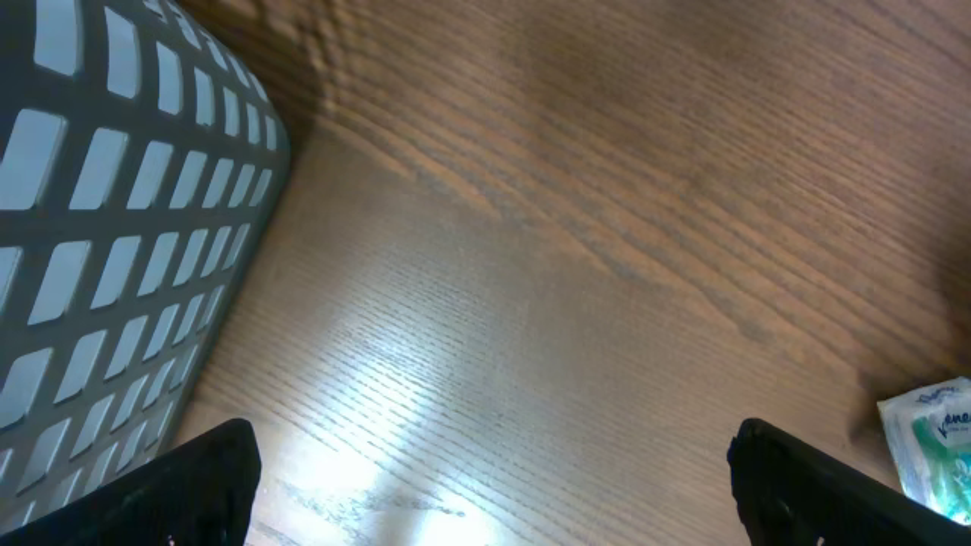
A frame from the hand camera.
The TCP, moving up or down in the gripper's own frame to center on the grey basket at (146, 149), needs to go 4.0 cm up.
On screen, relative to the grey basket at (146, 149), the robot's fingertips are lower.
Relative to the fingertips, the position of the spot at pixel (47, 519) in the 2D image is lower.
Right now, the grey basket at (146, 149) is 14.3 cm from the gripper tips.
